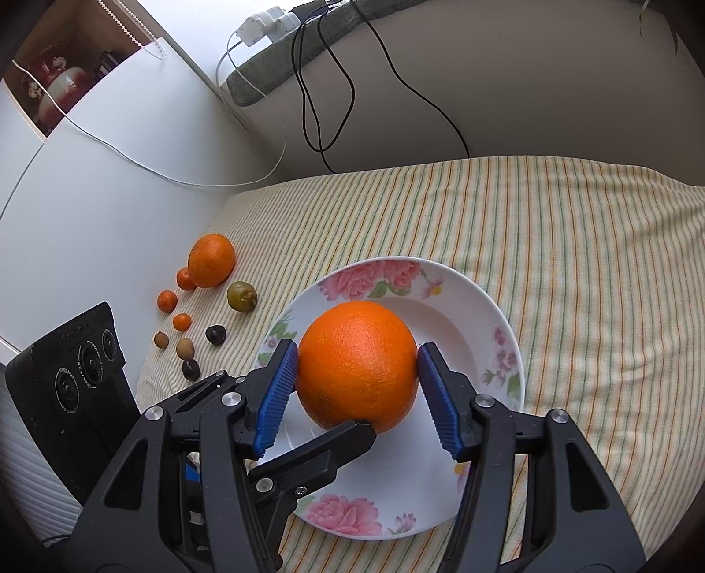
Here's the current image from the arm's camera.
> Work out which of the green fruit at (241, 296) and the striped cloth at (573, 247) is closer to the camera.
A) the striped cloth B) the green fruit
A
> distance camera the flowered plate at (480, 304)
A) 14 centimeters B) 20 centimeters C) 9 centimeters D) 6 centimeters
A
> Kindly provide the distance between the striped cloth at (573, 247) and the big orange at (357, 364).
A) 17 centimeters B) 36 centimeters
A
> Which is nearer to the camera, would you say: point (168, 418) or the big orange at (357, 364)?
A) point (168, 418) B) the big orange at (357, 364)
A
